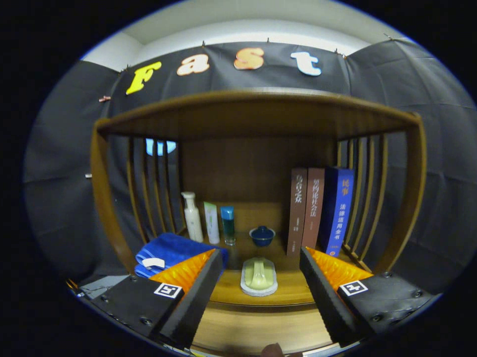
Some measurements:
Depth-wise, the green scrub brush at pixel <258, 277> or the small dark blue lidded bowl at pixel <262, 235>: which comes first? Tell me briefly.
That's the green scrub brush.
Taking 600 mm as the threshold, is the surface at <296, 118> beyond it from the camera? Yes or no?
no
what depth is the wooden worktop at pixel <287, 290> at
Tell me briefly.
It's roughly 240 mm from the lens.
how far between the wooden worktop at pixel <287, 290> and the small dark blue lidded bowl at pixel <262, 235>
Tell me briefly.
Roughly 196 mm.
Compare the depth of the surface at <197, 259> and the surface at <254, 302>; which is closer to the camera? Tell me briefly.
Going with the surface at <197, 259>.
